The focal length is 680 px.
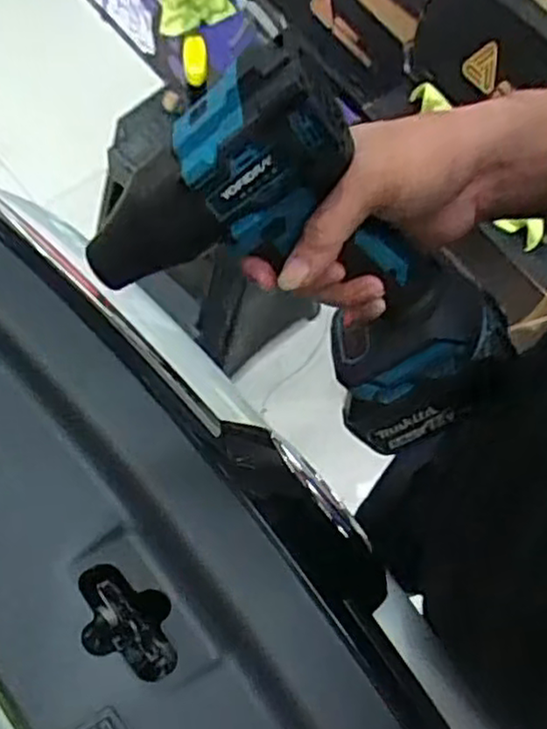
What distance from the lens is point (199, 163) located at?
36.4 centimetres

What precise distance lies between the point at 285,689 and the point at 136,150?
1156mm

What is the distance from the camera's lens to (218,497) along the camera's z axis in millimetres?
575

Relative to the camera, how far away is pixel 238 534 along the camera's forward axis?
0.56 m

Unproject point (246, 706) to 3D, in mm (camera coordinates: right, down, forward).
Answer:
(-20, 270, 488)

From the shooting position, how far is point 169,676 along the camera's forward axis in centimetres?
49.1

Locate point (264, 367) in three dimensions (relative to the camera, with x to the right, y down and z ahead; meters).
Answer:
(-0.021, 0.026, 1.565)

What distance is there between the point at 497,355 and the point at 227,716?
32.5 cm

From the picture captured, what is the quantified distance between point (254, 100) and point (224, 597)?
356mm

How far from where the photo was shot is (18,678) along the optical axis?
468 millimetres

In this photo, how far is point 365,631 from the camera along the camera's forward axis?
528mm

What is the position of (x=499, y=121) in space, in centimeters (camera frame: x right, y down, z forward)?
(11.3, -11.3, 40.5)

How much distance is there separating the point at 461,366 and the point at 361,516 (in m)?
0.45

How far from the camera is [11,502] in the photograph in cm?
55.7

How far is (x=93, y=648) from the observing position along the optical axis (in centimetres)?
49.7

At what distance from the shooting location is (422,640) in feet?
1.96
